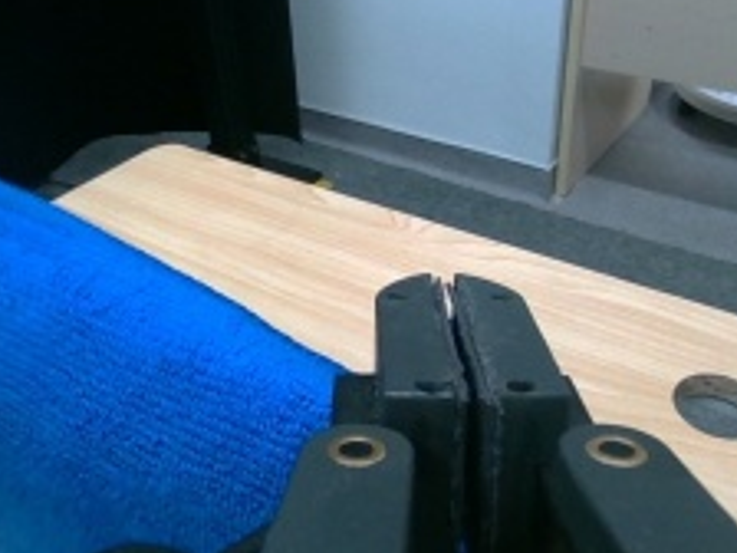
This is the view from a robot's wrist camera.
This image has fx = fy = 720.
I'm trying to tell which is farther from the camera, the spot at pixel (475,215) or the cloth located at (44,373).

The spot at pixel (475,215)

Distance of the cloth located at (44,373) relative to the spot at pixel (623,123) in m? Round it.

1.9 m

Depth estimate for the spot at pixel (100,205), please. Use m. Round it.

0.6 m

